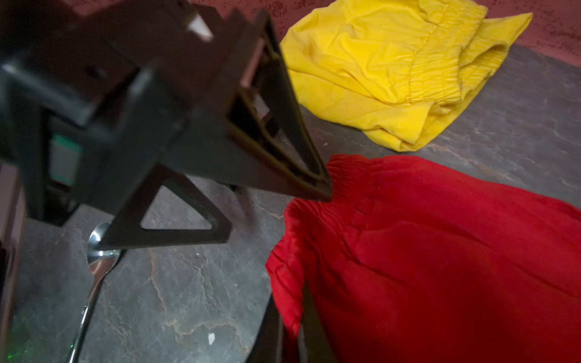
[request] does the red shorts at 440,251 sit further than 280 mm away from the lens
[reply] nope
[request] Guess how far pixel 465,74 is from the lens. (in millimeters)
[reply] 250 mm
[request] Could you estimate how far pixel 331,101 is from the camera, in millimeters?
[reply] 265 mm
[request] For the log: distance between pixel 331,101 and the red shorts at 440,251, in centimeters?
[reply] 19.6 cm
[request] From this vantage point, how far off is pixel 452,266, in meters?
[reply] 0.125 m
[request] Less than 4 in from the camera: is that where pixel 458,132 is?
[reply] nope
